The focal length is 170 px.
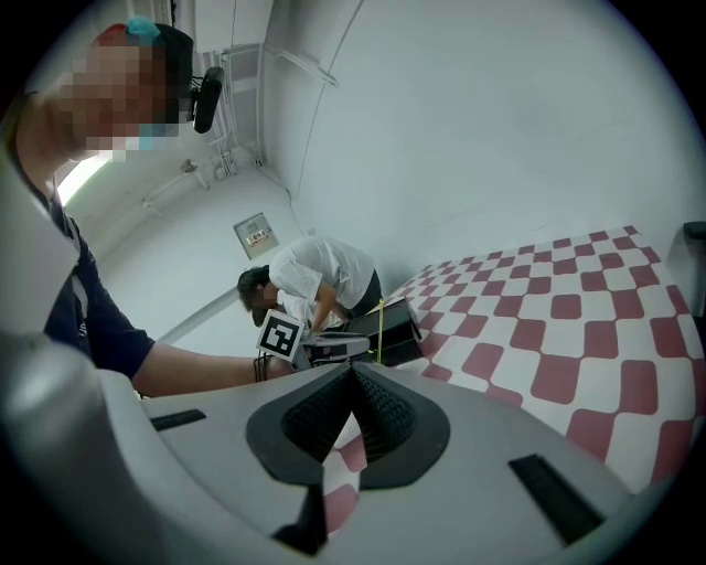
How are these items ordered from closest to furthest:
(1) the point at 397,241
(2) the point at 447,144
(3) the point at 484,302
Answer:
(3) the point at 484,302 → (2) the point at 447,144 → (1) the point at 397,241

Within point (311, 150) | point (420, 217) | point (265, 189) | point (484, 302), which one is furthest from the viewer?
point (265, 189)

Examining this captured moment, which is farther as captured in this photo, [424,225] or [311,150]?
[311,150]

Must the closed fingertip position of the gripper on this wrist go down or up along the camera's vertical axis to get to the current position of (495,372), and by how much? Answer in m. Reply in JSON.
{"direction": "down", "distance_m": 0.106}

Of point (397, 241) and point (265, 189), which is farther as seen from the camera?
point (265, 189)

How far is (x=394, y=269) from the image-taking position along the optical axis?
4.262ft

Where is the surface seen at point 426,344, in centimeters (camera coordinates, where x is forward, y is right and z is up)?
(39.5, 19.0, -16.4)

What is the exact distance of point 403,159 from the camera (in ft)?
2.326

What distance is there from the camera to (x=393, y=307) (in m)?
0.550

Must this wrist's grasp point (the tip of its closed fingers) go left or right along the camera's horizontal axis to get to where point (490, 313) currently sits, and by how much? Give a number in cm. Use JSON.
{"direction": "right", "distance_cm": 35.2}

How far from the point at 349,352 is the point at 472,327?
12.04 inches

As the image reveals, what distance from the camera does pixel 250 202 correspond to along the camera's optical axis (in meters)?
2.077

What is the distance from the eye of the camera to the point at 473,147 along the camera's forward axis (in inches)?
17.18

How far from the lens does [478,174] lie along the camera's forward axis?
48.9cm

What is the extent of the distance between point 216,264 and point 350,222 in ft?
6.182

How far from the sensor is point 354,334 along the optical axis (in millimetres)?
333

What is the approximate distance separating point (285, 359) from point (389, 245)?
1088mm

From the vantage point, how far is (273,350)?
237 mm

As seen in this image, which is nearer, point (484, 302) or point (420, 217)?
point (484, 302)

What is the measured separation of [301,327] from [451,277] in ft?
2.143

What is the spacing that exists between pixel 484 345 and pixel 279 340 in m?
0.392

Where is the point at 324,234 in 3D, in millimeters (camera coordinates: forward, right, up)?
(2007, -346, 582)

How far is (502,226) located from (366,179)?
822 mm

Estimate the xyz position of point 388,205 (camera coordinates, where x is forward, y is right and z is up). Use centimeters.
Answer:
(97.3, 22.4, 47.1)

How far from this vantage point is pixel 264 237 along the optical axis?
215.4cm

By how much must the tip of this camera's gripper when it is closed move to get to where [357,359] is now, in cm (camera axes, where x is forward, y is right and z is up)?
(31.0, 2.0, -15.2)

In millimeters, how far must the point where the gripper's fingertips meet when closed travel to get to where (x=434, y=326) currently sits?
422
